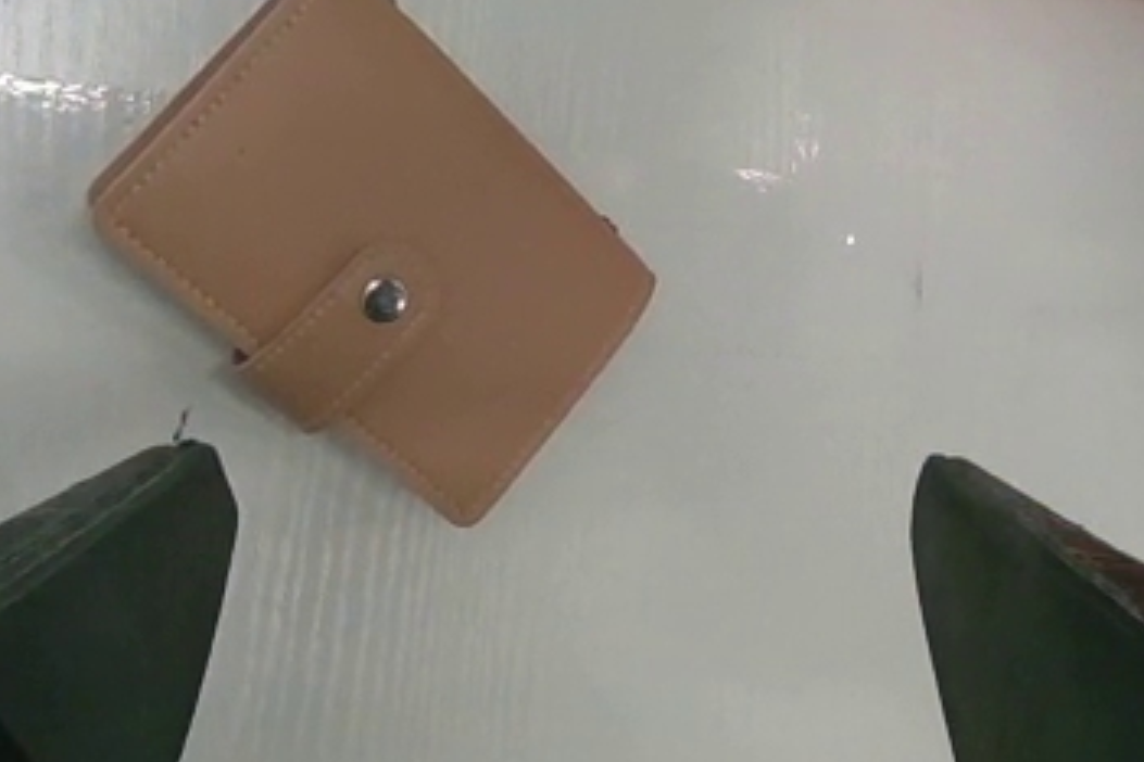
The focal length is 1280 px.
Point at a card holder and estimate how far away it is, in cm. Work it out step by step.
Position in the image: (418, 288)
Opposite edges: (201, 73), (556, 427)
Size in the image = sqrt((556 - 201)^2 + (427 - 73)^2) = 501 px
Real size: about 10.5 cm
Depth = focal length * real size / size in the image = 1280 * 10.5 / 501 = 26.8 cm
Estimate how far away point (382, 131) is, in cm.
26.0
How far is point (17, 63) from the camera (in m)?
0.243
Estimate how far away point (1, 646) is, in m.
0.095
